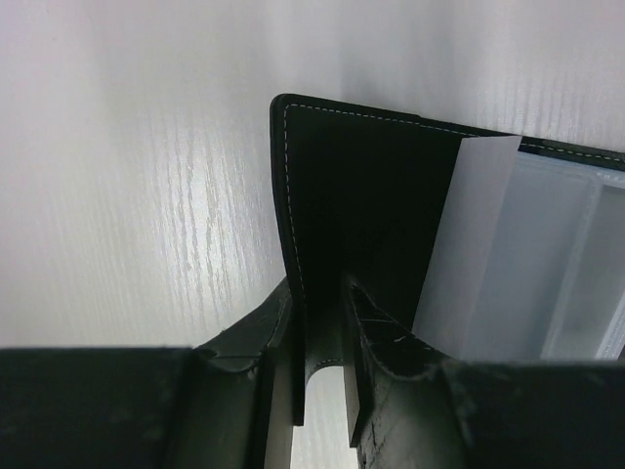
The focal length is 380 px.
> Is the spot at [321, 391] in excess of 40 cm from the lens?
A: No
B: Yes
A
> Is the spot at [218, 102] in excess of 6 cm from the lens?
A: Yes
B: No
A
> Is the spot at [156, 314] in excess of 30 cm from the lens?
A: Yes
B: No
B
